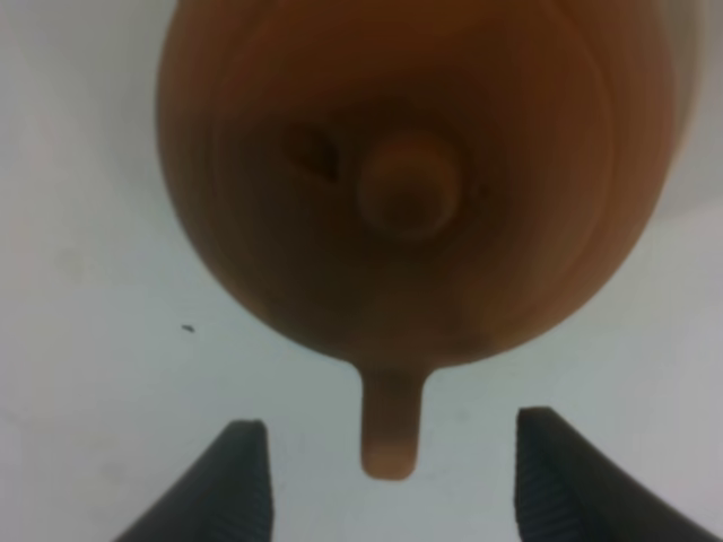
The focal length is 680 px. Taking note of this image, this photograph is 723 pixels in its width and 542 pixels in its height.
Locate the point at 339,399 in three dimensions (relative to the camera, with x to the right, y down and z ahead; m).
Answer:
(-0.006, 0.036, 0.197)

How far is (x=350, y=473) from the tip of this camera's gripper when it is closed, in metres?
0.10

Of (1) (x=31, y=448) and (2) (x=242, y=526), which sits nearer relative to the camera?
(2) (x=242, y=526)

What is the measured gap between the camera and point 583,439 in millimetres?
99

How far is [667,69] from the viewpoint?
0.494 ft

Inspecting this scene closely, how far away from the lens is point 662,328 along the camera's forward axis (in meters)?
0.18

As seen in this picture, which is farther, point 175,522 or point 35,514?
point 35,514

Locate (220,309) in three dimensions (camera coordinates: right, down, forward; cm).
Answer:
(-3.8, 1.0, 18.9)

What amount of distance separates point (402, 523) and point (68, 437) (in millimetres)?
110

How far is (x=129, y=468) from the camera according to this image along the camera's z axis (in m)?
0.22

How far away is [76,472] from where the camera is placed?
0.735 feet

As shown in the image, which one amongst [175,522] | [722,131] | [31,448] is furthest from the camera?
[31,448]

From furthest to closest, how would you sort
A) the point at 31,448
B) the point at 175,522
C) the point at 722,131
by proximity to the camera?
the point at 31,448 → the point at 722,131 → the point at 175,522

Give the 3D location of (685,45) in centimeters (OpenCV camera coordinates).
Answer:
(7.1, -5.0, 14.9)

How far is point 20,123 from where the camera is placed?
0.18 metres

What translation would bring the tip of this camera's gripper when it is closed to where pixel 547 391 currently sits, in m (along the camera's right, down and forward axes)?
(0.048, 0.002, 0.071)

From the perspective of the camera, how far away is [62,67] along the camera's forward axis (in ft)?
0.55

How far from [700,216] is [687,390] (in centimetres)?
5.0

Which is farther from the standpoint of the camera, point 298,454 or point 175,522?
point 298,454

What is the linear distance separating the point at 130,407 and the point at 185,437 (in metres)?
0.02

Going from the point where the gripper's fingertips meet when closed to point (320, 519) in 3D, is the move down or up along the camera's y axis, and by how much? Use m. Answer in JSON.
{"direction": "down", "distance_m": 0.049}

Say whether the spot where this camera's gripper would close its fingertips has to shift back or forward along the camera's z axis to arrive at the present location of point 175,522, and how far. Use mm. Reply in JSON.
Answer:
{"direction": "back", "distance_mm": 35}

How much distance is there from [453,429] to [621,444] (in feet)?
0.15

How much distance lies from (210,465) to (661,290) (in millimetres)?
126

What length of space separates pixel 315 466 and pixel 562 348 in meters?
0.08

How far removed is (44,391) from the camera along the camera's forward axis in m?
0.21

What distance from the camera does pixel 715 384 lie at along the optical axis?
0.601 ft
